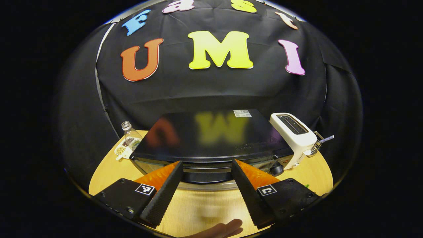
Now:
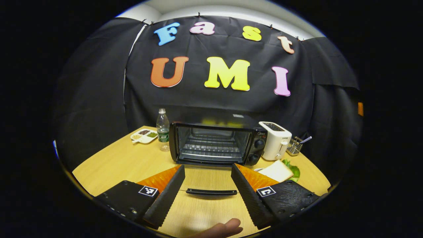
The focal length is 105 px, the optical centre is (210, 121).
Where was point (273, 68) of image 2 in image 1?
[279, 41]
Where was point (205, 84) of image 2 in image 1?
[191, 66]
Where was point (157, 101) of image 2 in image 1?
[135, 99]
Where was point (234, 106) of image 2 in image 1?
[234, 91]
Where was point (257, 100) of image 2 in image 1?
[265, 80]
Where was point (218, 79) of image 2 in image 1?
[207, 57]
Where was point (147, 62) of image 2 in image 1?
[117, 57]
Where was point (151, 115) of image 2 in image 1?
[133, 116]
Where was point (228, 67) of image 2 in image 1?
[220, 41]
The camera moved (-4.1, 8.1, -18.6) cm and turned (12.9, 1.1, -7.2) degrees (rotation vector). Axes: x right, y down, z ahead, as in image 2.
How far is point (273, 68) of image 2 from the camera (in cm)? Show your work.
Same point in image 1: (279, 41)
Lens distortion: too large to triangulate
Depth by eye ≈ 62.5 cm
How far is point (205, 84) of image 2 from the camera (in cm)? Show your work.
Same point in image 1: (191, 66)
Lens distortion: too large to triangulate
Depth by eye ≈ 70.6 cm
